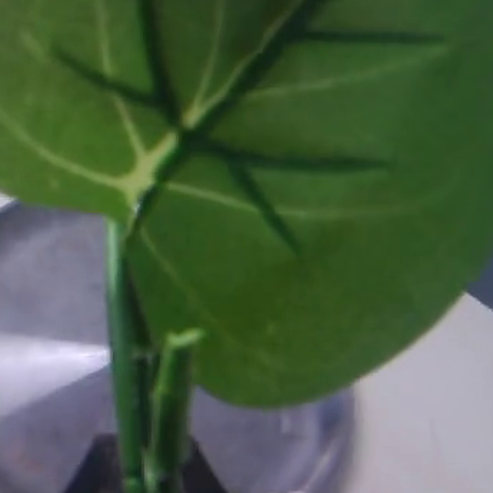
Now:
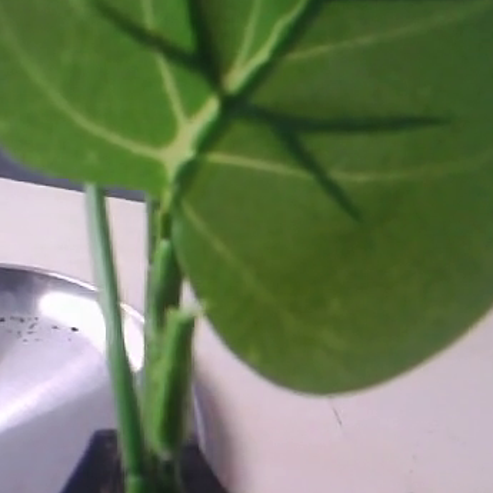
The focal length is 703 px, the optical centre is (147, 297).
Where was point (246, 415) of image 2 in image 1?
[359, 453]
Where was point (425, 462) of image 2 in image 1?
out of view
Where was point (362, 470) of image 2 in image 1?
out of view
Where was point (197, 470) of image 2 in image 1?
on the gripper
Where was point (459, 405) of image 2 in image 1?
out of view
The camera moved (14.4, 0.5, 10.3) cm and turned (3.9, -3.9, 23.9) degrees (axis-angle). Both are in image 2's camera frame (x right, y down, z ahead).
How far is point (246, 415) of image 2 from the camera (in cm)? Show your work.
Match in image 1: (359, 453)
Lens distortion: small
With the camera's turn undone = (359, 453) rotated by (-3.9, 3.9, -23.9) degrees = (472, 393)
Parallax in x = 472 - 246 = 226 px
Pixels from centre = 472 - 147 = 325 px
Depth = (focal length · move right - pixels from centre · move ahead) / parallax = (703 · 14.4 - 325 · 10.3) / 226 = (10123.2 - 3347.5) / 226 = 6775.7 / 226 = 30.0 cm
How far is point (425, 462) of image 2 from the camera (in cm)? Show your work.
Match in image 1: out of view, so can't triangulate
Depth by eye ≈ 28.5 cm
